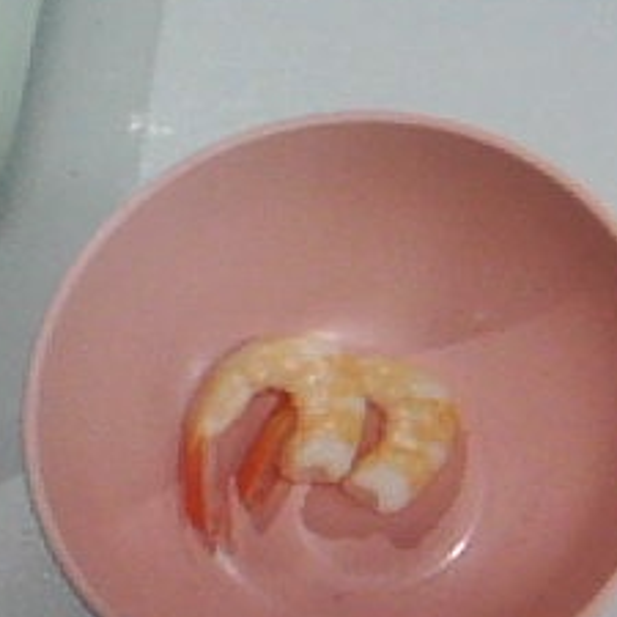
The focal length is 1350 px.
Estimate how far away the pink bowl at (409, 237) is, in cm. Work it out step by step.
Physical size ≈ 13.3 cm
Opposite edges: (88, 248), (616, 583)
Apparent size = √((616 − 88)² + (583 − 248)²) = 625 px
Depth = focal length × physical size / apparent size = 1350 × 13.3 / 625 = 28.7 cm
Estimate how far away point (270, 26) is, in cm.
38.4
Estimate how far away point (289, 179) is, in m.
0.307
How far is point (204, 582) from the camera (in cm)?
30.3
